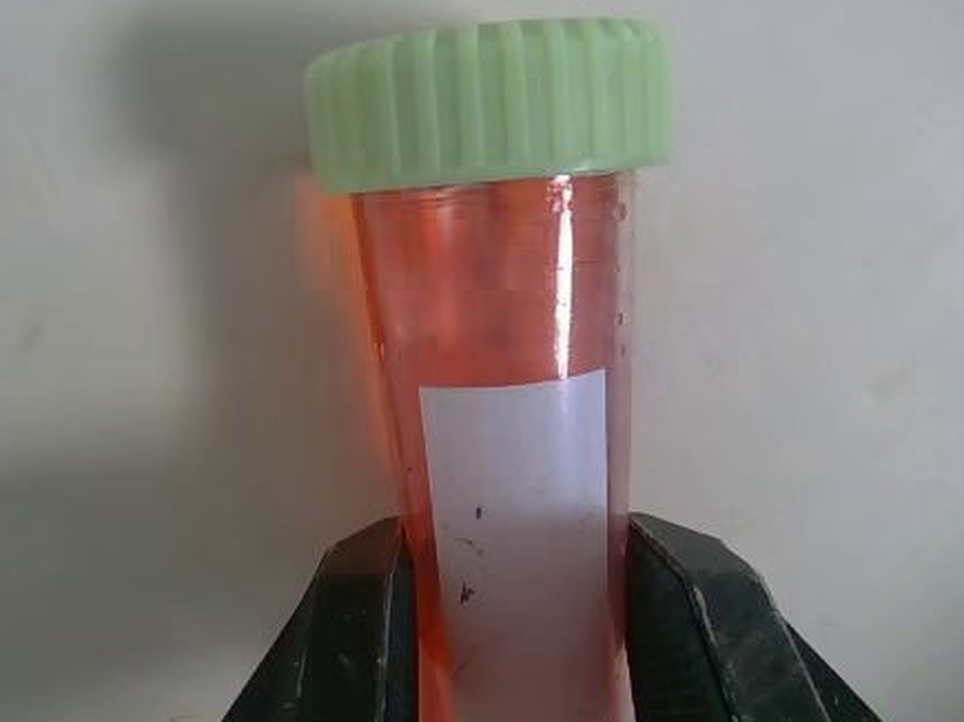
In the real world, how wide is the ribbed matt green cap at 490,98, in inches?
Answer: 0.5
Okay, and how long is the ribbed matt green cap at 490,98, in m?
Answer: 0.033
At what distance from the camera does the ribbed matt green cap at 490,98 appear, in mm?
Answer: 70
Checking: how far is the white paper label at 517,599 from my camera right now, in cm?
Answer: 8.7
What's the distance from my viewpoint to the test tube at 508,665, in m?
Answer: 0.090
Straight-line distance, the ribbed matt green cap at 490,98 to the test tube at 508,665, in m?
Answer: 0.054
